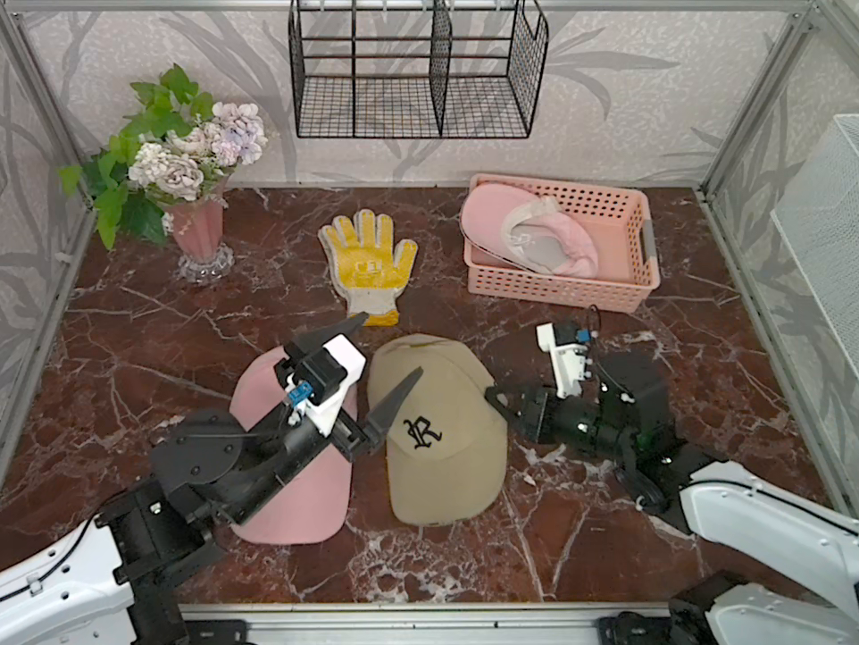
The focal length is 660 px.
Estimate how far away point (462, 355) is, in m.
0.869
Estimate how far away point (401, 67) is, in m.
1.083
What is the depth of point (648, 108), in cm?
115.2
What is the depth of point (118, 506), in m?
0.529
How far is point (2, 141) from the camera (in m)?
1.016
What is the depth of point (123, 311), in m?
1.061
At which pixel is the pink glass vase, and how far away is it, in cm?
(198, 225), 98.9 cm
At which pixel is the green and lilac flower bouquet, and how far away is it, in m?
(171, 163), 0.843 m
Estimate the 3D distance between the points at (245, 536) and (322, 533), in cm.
9.7
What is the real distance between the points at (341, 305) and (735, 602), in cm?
63.7
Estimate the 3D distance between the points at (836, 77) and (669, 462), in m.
0.675
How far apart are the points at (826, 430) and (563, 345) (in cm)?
51.0
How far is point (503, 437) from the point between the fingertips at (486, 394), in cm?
5.6
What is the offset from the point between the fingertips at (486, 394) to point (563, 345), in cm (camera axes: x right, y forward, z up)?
8.2, -6.0, 7.2
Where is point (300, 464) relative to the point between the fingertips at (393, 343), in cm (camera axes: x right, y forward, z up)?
-8.1, -5.1, -9.6
